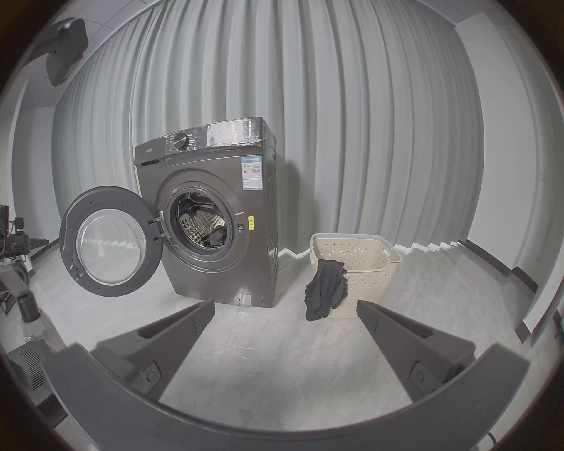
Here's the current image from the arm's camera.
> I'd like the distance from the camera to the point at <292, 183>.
1.037 m.
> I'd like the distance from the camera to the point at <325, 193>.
1.065 m.
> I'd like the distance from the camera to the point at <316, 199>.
1.117 m.
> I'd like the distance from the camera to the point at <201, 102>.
0.833 m.
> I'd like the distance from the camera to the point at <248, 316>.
0.695 m.
